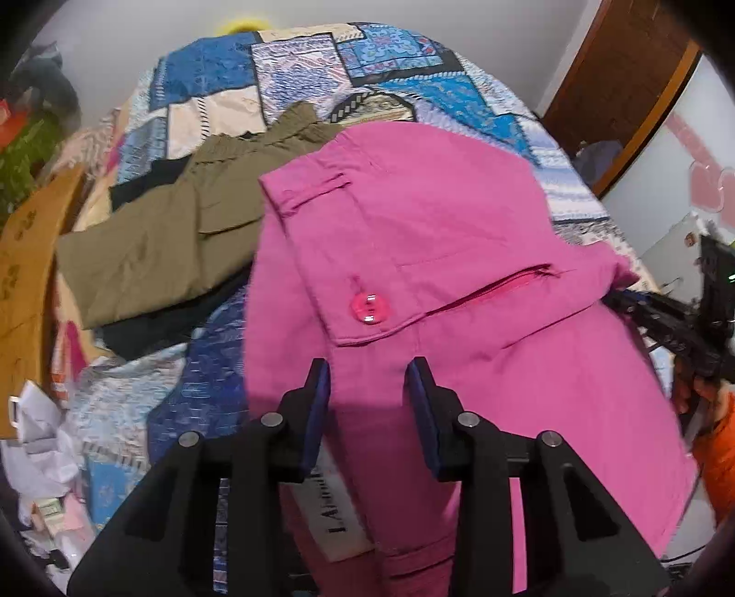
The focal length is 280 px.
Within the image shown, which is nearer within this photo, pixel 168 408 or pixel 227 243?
pixel 168 408

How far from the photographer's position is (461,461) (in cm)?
6.3

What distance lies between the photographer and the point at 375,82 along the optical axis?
0.411m

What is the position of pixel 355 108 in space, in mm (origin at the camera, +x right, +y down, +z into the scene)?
(-17, -234, 296)

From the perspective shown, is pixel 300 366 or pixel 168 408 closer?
pixel 300 366

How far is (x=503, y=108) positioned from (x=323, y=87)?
32.7cm

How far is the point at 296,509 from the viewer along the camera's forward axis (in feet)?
0.263

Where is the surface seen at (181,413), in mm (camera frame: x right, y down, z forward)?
(-128, 80, 150)

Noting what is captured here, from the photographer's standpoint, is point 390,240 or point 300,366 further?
point 390,240

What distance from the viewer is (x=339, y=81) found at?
1.338 ft

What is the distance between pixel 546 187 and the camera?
330mm

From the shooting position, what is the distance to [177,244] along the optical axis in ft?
0.696

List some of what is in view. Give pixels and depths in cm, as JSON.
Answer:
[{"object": "pink pants", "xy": [414, 257], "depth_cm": 14.0}, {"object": "pink button", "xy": [368, 309], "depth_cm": 11.9}]

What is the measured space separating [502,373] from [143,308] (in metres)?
0.263

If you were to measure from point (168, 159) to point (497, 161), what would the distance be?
1.336 feet

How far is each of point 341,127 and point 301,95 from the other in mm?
232

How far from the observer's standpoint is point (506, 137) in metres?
0.334

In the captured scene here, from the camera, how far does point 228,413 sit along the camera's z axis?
0.127 metres
